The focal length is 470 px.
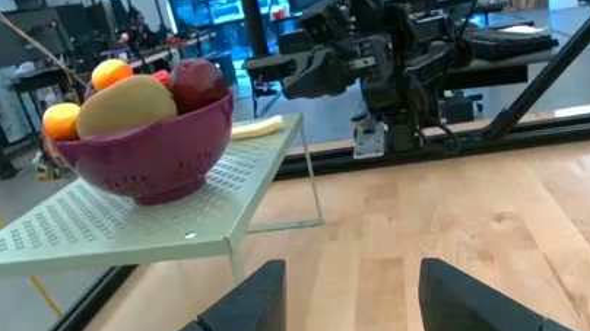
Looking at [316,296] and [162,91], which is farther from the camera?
[316,296]

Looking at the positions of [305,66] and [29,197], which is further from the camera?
[29,197]

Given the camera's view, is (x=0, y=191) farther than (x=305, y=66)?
Yes

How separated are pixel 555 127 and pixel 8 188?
14.629 feet

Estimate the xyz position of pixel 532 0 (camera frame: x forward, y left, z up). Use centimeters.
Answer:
(441.1, -220.9, 153.3)

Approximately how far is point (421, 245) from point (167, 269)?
0.32m

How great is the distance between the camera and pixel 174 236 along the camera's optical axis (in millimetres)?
323

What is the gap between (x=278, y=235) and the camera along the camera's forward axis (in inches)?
24.86

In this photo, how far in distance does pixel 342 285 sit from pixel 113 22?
4.81m

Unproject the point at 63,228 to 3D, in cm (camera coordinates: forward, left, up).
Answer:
(38.4, 18.8, -5.1)

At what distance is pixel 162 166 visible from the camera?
1.142ft

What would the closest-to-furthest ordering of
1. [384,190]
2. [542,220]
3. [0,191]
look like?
[542,220], [384,190], [0,191]

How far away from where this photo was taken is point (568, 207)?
54.3 cm

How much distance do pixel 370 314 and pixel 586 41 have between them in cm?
52.5

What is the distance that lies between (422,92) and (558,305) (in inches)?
16.70

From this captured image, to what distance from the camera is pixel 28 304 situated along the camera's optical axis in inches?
88.88

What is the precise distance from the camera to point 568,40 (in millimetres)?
687

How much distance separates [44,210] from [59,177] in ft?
13.30

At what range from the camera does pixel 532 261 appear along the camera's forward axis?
46.2 cm

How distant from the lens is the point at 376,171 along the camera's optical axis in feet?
2.53

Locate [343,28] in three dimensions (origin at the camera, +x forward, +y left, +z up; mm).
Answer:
(633, -65, 180)

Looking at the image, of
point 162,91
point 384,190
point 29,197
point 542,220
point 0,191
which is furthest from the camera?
point 0,191

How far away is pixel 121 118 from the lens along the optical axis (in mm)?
330
